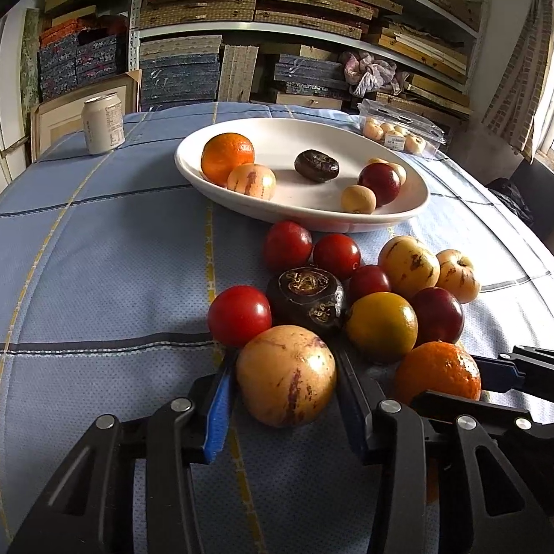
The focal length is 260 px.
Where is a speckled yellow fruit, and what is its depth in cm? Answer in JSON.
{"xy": [284, 367], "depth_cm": 9.4}
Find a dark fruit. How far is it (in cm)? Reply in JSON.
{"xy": [377, 176], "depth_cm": 21.1}
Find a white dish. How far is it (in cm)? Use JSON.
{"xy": [284, 141], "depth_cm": 31.0}
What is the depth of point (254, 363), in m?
0.098
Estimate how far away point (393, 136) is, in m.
0.400
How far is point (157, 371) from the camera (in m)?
0.117
